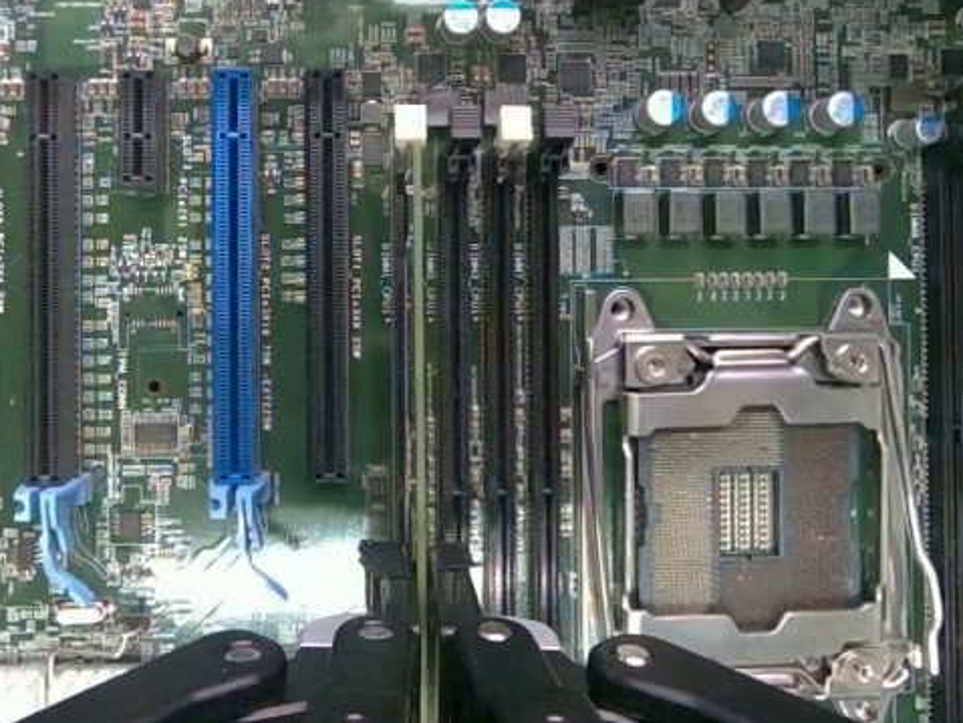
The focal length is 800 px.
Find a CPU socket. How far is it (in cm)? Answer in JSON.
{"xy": [746, 490], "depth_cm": 18.0}
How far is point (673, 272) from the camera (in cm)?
18.2
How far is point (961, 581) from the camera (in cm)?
18.1
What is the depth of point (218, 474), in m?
0.17
